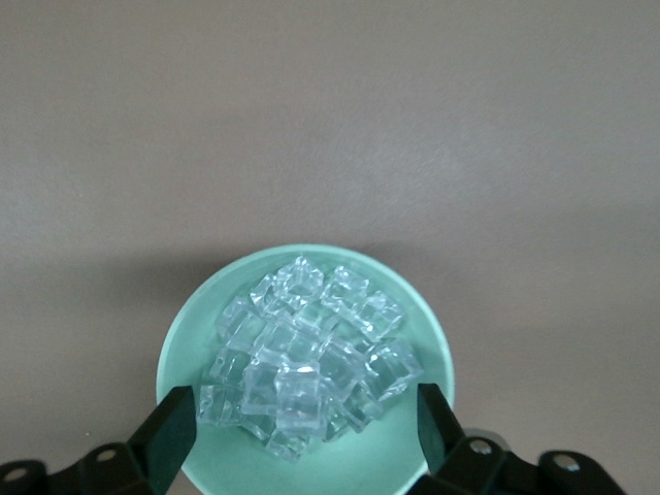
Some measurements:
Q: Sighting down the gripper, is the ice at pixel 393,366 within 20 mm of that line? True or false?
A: false
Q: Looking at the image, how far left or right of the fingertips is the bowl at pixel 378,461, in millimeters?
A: right by 35 mm
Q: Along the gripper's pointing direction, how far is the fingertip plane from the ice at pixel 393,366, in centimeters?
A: about 3.9 cm
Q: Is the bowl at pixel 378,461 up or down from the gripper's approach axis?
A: down
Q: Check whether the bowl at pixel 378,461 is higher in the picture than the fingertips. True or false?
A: false
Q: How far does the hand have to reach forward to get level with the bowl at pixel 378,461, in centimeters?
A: about 3.0 cm
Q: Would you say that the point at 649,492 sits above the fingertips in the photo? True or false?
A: false
